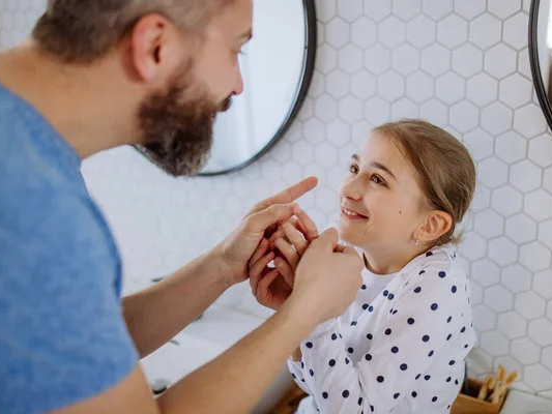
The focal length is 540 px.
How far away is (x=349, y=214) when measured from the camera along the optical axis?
1.04 m

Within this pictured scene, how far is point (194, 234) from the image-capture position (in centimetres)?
169

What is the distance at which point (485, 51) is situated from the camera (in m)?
1.11

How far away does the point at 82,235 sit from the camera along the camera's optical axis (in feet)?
1.87

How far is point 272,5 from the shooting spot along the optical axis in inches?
52.7

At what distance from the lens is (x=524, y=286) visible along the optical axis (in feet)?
3.85

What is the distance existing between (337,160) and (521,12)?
52 cm

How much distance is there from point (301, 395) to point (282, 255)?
0.56m

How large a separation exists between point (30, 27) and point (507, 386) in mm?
1807

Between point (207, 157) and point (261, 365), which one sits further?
point (207, 157)

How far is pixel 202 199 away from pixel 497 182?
0.85 metres

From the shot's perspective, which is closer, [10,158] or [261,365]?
[10,158]

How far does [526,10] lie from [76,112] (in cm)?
88

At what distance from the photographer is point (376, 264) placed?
1.10m

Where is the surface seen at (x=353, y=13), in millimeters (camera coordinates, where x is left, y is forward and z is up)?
(-181, 1253, 449)

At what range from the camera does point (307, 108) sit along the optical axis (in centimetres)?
137

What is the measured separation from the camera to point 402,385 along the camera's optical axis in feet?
2.92

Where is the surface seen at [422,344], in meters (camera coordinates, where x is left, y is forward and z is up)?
(-0.24, 0.90, -0.23)

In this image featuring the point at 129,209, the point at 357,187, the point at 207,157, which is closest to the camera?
the point at 207,157

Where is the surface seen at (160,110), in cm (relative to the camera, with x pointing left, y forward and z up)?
(15, 72, 13)

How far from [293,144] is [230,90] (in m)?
0.65

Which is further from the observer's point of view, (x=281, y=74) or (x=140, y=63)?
(x=281, y=74)

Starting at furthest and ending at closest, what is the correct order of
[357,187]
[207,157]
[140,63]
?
1. [357,187]
2. [207,157]
3. [140,63]
